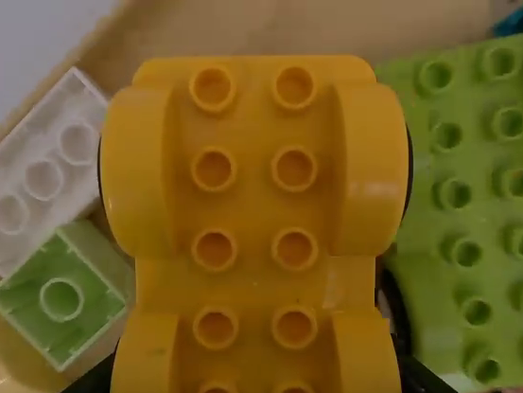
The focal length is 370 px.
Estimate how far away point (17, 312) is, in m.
0.113
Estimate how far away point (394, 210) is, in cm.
6.5
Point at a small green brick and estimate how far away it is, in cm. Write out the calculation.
Position in the image: (70, 291)
Endpoints: (22, 335), (114, 250)
Apparent size = sqrt((114 - 22)^2 + (335 - 250)^2) = 125 px
Physical size ≈ 3.7 cm
Depth = focal length * physical size / apparent size = 370 * 3.7 / 125 = 11.0 cm
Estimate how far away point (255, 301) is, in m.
0.073
